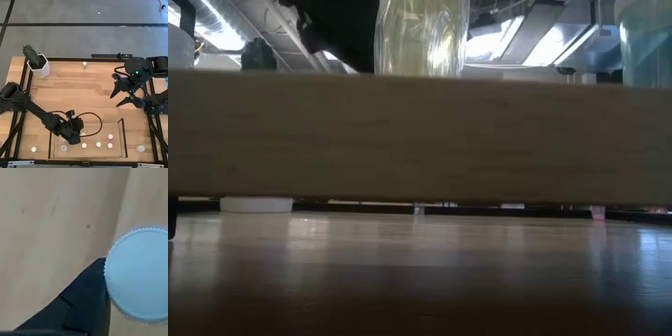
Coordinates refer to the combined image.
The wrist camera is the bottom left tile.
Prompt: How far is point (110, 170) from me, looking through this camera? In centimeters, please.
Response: Its depth is about 24.4 cm.

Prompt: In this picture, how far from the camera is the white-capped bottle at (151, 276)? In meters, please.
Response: Somewhere near 0.090 m.

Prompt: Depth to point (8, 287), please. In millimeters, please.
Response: About 237 mm from the camera.

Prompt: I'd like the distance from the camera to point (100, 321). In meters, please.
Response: Looks like 0.084 m.

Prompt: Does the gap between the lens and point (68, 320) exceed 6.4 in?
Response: No

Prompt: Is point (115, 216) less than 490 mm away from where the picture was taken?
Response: Yes

